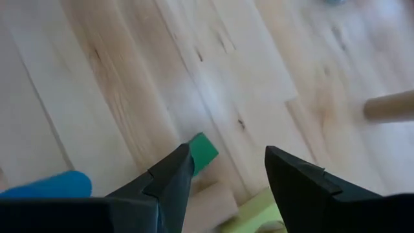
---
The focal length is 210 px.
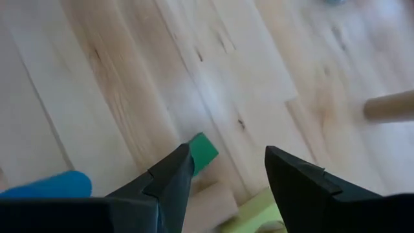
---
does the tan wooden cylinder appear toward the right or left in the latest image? right
